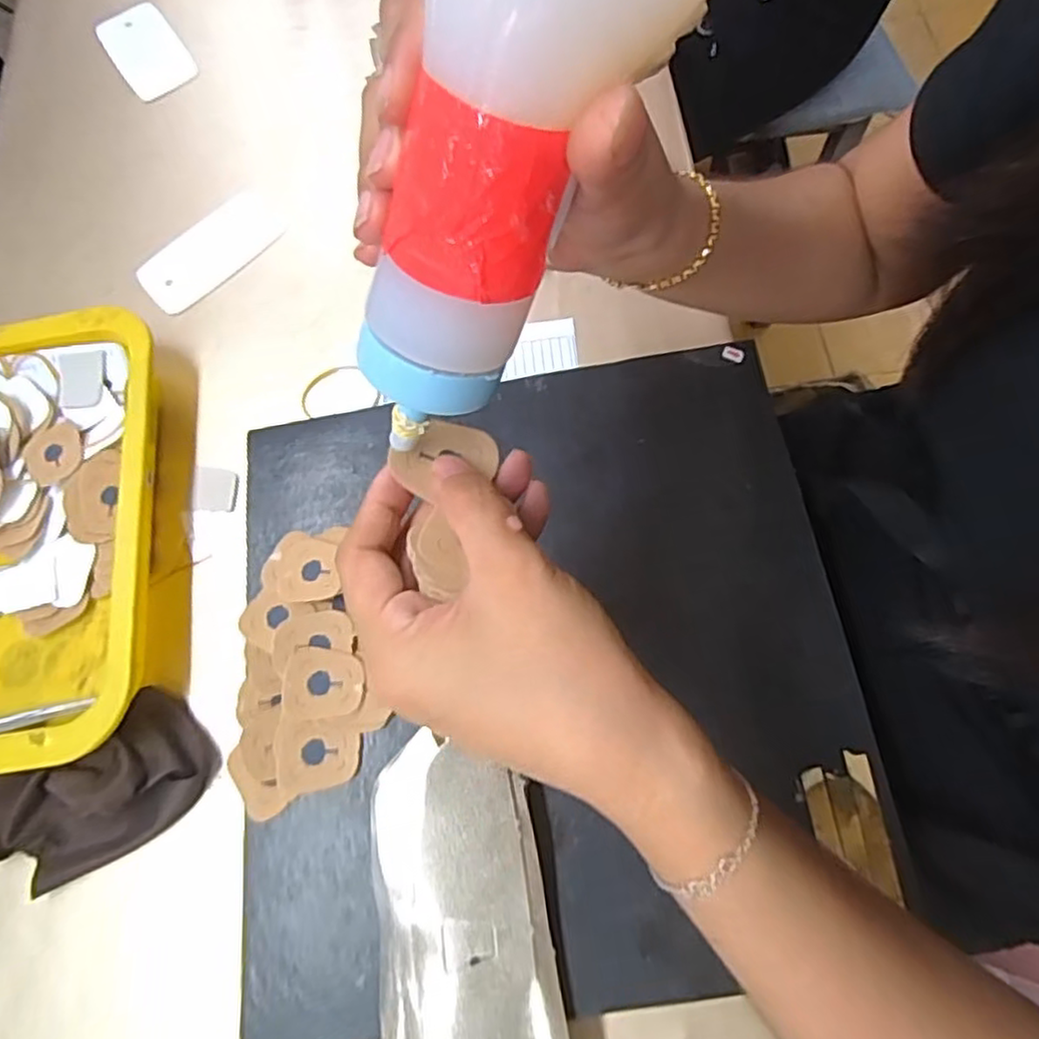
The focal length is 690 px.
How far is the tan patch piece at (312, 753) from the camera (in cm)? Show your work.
Edge pixels: (273, 750), (361, 750)
Physical size ≈ 4.3 cm
Apparent size = 361 - 273 = 88 px
Depth = focal length · physical size / apparent size = 690 · 4.3 / 88 = 33.7 cm
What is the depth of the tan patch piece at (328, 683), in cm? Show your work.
Edge pixels: (282, 682), (365, 682)
Physical size ≈ 4.1 cm
Apparent size = 365 - 282 = 83 px
Depth = focal length · physical size / apparent size = 690 · 4.1 / 83 = 34.1 cm
